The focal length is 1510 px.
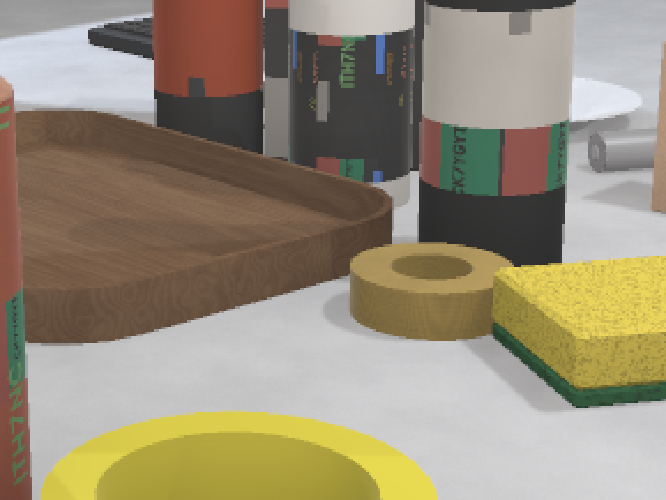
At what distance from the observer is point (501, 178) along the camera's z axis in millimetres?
630

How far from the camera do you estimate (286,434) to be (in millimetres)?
444

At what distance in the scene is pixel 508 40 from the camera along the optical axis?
613 mm

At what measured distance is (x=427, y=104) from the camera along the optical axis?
25.24 inches

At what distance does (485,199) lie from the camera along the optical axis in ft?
2.08

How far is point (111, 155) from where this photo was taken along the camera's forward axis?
84.1 cm

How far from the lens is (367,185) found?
712 mm

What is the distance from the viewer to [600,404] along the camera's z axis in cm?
53.0

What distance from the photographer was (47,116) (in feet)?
2.84
